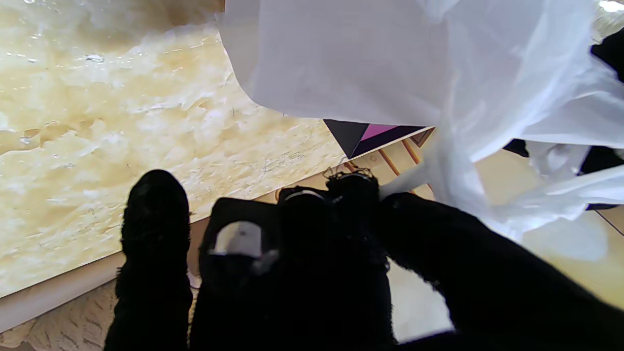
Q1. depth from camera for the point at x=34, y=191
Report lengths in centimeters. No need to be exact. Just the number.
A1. 23

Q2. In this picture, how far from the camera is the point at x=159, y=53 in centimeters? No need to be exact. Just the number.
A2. 19

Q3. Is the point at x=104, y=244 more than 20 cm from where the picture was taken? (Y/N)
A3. Y

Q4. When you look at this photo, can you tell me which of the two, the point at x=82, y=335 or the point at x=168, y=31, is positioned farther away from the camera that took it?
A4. point at x=82, y=335

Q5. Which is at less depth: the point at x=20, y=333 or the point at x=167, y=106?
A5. point at x=167, y=106

